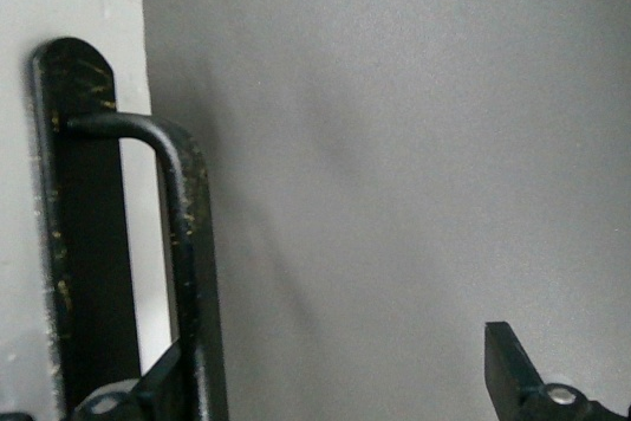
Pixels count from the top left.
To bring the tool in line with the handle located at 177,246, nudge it left.
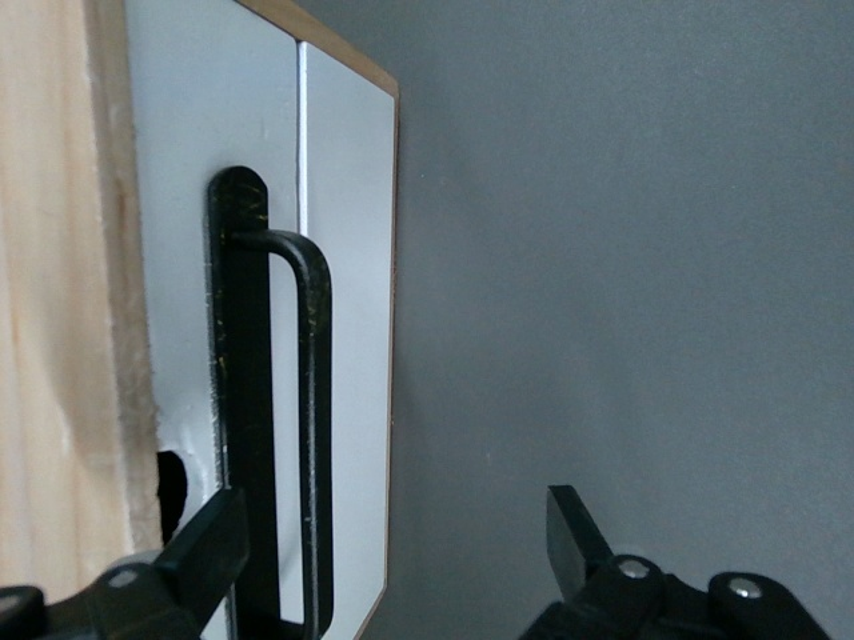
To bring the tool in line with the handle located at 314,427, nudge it left.
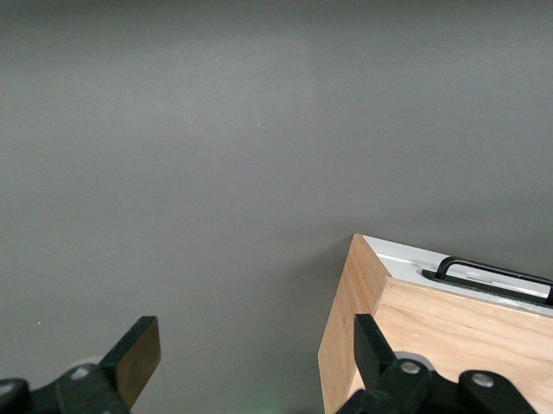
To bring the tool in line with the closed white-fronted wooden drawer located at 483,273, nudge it right.
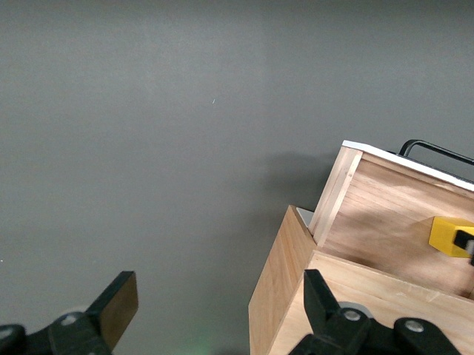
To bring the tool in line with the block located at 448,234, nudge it right.
